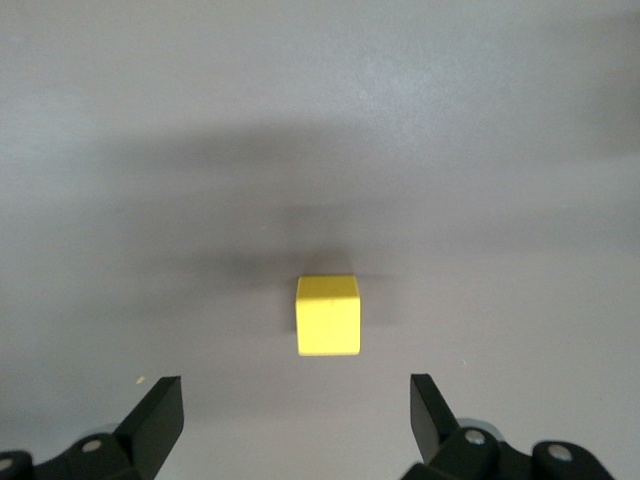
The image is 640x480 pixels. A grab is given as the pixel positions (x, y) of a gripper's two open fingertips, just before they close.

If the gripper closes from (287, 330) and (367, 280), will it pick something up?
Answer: Yes

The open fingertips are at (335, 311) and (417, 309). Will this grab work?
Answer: No

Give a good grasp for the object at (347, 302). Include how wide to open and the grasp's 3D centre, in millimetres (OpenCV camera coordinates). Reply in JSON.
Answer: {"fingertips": [[287, 309], [368, 309]], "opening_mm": 71, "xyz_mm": [5, 59, 336]}

